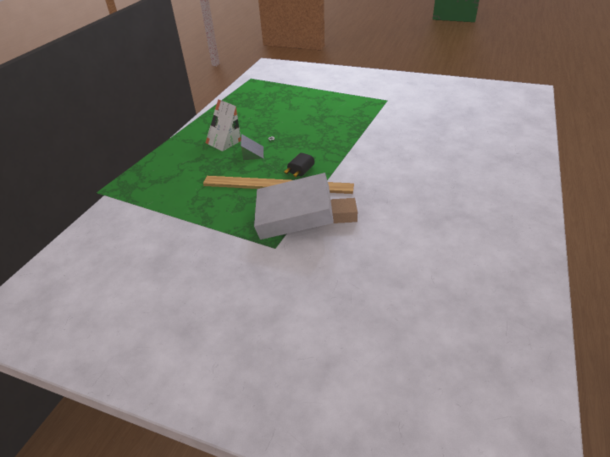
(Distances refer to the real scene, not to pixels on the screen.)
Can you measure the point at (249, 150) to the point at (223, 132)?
~8.8 cm

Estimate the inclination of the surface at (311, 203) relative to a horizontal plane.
~12°

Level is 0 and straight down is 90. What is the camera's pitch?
~41°

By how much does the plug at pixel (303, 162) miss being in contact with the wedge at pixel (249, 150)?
~7.5 cm

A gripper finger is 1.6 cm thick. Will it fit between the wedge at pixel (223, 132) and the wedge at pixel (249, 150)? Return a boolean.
true

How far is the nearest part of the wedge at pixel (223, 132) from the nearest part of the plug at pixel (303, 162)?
~16.2 cm

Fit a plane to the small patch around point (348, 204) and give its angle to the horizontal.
~0°

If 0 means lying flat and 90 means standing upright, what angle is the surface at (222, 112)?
~56°

